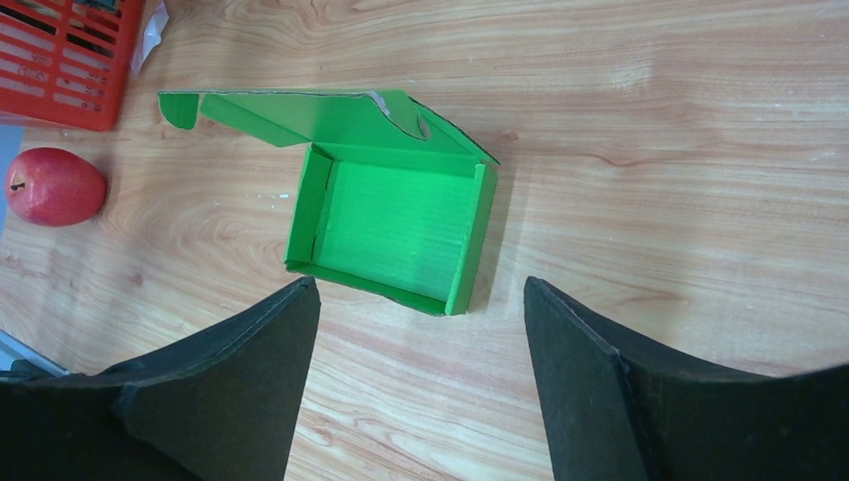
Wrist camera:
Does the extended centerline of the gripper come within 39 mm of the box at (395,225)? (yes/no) no
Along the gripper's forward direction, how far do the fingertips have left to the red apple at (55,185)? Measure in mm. approximately 215 mm
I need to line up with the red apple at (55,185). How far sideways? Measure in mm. left: 344 mm
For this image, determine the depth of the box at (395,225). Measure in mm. approximately 271 mm
